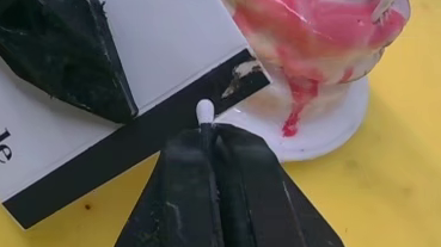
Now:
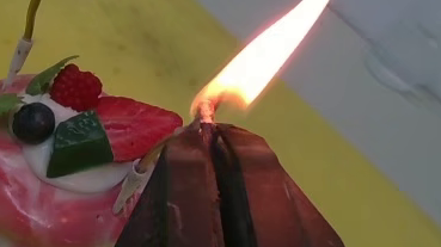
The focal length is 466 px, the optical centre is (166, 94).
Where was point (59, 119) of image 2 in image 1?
out of view
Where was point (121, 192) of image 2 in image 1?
[380, 3]
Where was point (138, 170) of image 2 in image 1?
out of view
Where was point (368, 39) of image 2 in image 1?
out of view
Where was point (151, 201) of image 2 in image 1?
on the gripper
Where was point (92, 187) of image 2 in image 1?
out of view
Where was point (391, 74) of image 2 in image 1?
out of view
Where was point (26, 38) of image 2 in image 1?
out of view
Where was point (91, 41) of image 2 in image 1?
out of view
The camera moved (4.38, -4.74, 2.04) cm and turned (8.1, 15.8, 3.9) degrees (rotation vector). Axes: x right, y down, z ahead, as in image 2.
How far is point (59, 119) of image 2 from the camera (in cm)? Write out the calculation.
Match in image 1: out of view, so can't triangulate
Depth by eye ≈ 16.5 cm
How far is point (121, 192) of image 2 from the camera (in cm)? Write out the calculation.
Match in image 1: (380, 3)
Lens distortion: small
Without the rotation = (380, 3) rotated by (-8.1, -15.8, -3.9) degrees = (233, 66)
Shift in y = 66 - 192 = -126 px
Pixels from centre = 66 - 94 = -28 px
Depth = (focal length · move down - pixels from centre · move ahead) / shift = (466 · (-4.74) - (-28) · 2.04) / (-126) = (-2208.84 - (-57.12)) / (-126) = -2151.72 / (-126) = 17.1 cm
